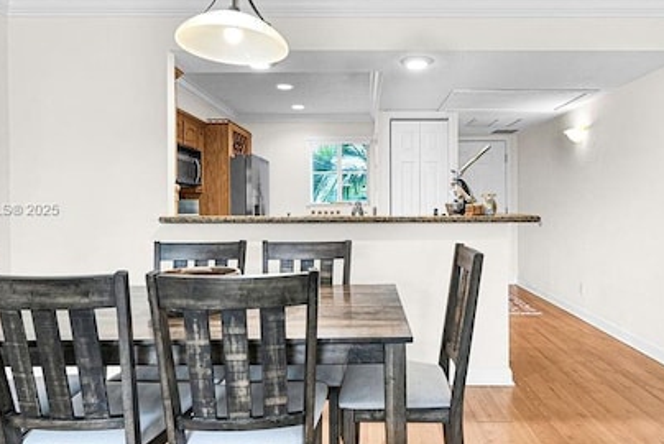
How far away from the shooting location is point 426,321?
3.29 m

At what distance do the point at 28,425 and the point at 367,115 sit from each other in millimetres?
5951

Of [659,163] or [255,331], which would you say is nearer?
[255,331]

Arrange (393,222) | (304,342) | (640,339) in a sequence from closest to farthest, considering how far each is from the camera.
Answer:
(304,342), (393,222), (640,339)

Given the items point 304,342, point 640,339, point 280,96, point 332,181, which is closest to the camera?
point 304,342

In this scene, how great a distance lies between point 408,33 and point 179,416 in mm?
2619

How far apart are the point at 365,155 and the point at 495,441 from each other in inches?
201

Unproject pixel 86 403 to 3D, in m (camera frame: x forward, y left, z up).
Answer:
(1.55, 0.68, -0.50)

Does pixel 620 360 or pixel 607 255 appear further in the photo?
pixel 607 255

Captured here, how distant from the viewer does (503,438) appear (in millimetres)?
2546

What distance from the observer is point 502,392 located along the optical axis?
315cm

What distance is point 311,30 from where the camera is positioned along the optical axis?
130 inches

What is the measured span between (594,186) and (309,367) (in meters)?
4.23

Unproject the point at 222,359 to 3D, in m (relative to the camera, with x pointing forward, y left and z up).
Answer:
(1.53, 0.30, -0.38)

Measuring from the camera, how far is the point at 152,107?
11.2 ft

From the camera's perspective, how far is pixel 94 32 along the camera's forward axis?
134 inches

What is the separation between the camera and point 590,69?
366cm

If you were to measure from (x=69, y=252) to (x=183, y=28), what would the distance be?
2.02 meters

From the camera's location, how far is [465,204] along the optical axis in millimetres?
3423

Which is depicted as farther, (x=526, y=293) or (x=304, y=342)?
(x=526, y=293)

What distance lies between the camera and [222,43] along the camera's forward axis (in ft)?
7.07

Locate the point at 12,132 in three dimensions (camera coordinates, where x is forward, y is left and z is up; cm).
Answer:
(343, 196, 56)

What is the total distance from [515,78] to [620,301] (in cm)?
205
